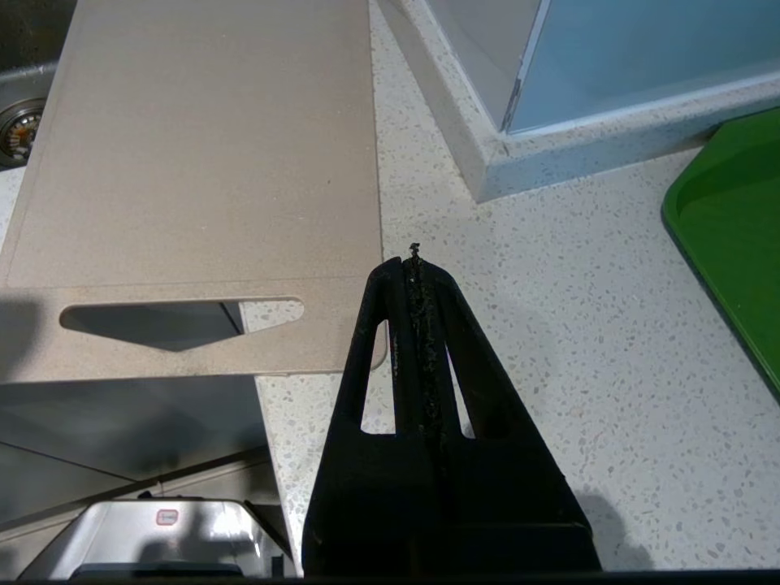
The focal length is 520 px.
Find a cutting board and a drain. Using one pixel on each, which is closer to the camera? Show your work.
Cutting board: pixel (200, 193), depth: about 37.6 cm
Drain: pixel (12, 128), depth: about 67.2 cm
Comparison: 37.6 < 67.2
Closer to the camera: cutting board
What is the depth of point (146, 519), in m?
0.875
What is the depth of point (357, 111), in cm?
40.7
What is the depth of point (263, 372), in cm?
30.0
